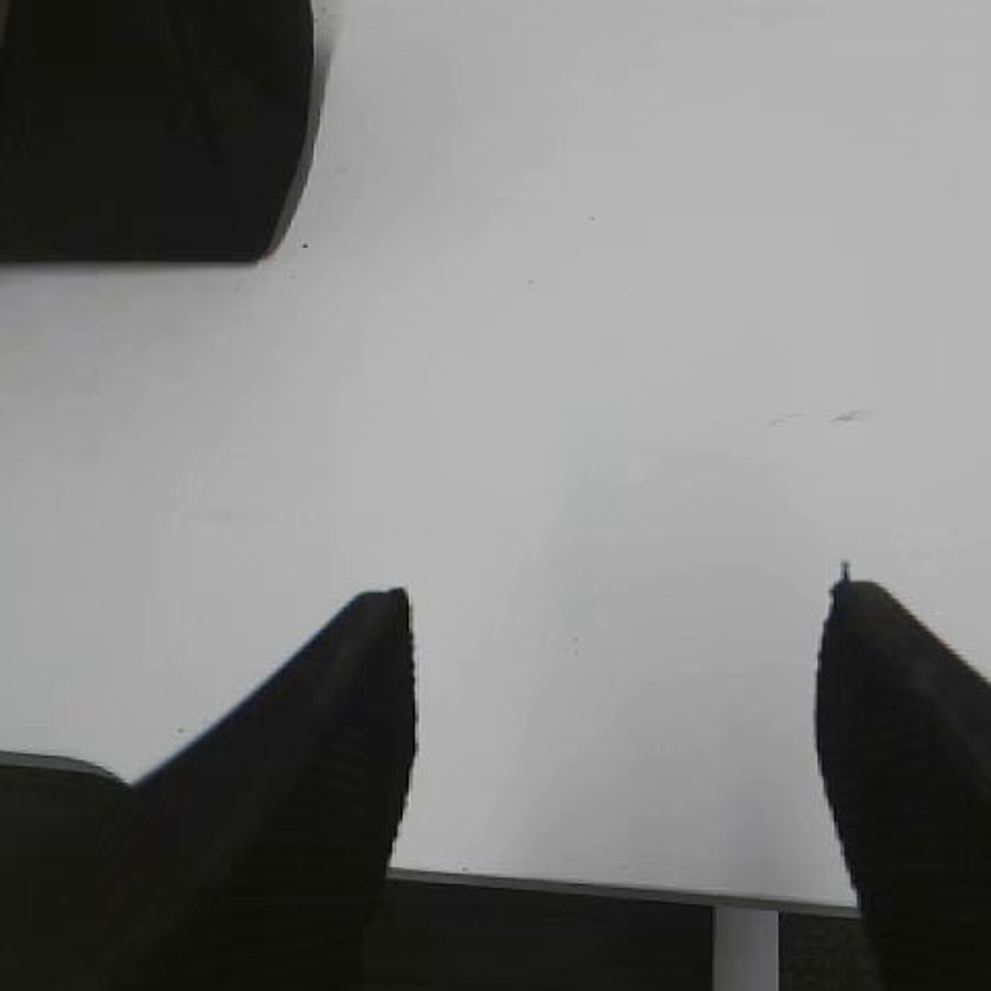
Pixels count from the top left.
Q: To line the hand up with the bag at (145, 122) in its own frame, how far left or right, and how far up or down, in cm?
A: left by 16.5, up by 3.1
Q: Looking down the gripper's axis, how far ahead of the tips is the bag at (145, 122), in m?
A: 0.287
